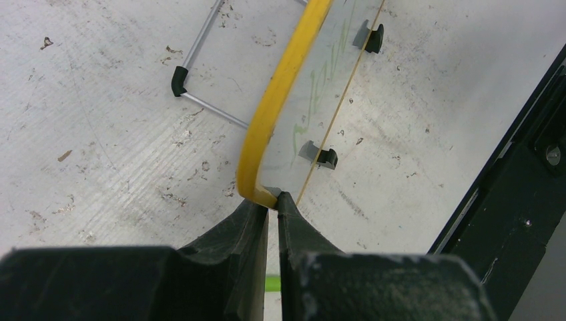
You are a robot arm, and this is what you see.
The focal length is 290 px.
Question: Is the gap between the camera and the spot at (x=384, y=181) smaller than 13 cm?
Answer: no

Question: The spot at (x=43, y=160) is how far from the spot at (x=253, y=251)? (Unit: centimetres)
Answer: It's about 22.5 cm.

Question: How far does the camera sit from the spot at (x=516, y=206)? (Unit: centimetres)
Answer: Around 38.3 cm.

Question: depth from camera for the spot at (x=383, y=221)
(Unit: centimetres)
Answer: It's about 32.2 cm away.

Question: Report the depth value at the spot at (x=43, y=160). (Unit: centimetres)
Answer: That's 22.9 cm.

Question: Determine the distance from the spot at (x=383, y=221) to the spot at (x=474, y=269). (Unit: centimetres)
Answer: The distance is about 15.0 cm.

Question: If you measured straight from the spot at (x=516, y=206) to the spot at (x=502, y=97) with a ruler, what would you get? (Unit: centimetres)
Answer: Straight line: 14.7 cm.

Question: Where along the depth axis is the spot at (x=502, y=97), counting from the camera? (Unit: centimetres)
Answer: It's roughly 38.6 cm from the lens.

